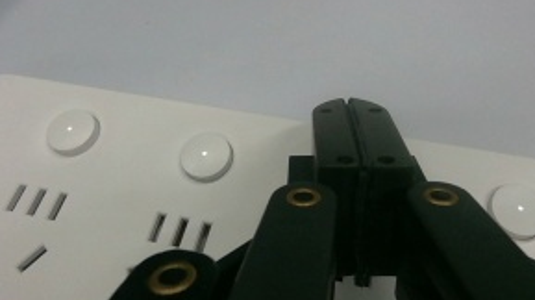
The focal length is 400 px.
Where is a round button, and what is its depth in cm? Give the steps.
Pixel: (206, 156)
Opposite edges: (180, 158), (232, 158)
Span in pixels = 232 - 180 = 52 px
Real span ~ 1.5 cm
Distance = focal length * real span / span in pixels = 400 * 1.5 / 52 = 11.5 cm
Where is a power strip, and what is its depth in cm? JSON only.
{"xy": [65, 210], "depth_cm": 10.8}
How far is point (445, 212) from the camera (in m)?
0.072
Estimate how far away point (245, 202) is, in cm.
10.8
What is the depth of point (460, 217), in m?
0.070
